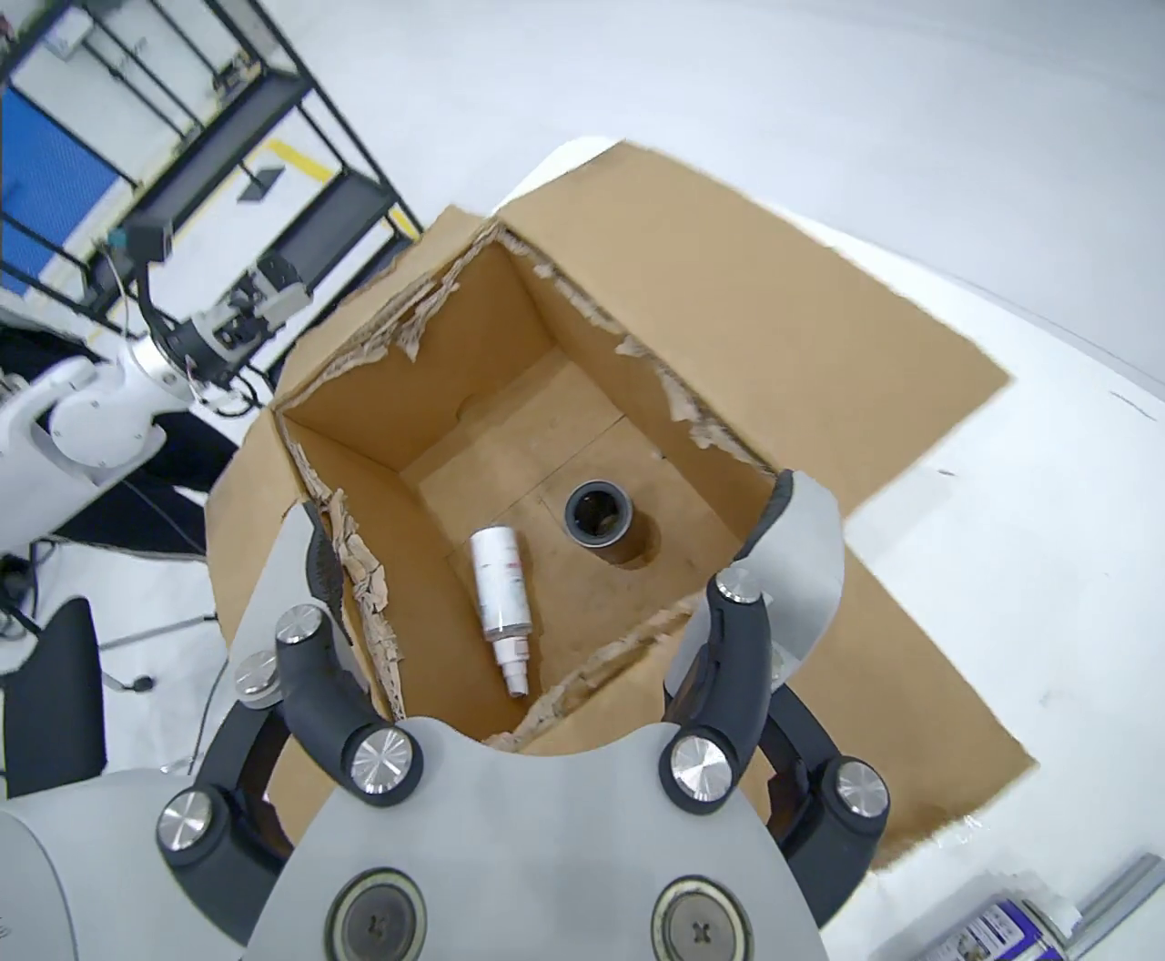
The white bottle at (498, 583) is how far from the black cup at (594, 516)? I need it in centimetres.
Around 10.0 centimeters.
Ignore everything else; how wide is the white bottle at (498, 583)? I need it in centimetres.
The white bottle at (498, 583): about 4.1 centimeters.
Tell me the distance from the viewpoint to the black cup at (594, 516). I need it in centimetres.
It's 34.1 centimeters away.
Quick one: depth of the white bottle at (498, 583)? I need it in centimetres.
36.5 centimeters or so.
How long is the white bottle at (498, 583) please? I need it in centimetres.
close to 13.6 centimeters
